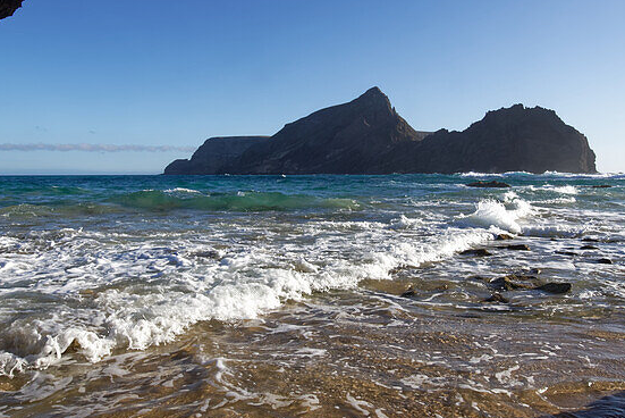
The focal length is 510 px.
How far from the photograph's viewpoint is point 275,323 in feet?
20.5

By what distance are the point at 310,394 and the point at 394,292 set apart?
3715mm

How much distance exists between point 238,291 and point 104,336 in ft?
6.58

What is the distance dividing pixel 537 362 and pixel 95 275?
6.38m

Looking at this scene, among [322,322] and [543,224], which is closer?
[322,322]

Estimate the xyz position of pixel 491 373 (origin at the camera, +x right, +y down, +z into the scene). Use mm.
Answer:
(1552, 1401, 4638)

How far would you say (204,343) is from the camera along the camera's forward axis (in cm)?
546

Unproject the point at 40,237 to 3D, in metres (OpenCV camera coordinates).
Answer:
(-6.37, 0.64, 11.93)

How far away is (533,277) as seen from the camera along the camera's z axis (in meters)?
8.49

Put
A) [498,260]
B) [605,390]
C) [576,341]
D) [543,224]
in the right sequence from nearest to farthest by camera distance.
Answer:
[605,390], [576,341], [498,260], [543,224]

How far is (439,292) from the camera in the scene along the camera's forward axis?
7665 mm

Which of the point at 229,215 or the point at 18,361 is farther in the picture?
the point at 229,215

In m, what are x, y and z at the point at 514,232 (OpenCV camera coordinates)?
(5.74, 0.60, 14.83)

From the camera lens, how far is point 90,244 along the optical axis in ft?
36.5

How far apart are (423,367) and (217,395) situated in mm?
1843

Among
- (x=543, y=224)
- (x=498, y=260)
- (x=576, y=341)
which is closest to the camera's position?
(x=576, y=341)

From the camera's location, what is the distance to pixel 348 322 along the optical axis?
6.24 meters

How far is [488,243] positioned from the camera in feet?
42.0

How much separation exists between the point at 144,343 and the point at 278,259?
432cm

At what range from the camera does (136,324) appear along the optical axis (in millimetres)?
5730

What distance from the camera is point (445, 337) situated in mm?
5570

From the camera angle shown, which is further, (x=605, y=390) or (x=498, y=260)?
(x=498, y=260)

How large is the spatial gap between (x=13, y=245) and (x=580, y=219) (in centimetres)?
1704
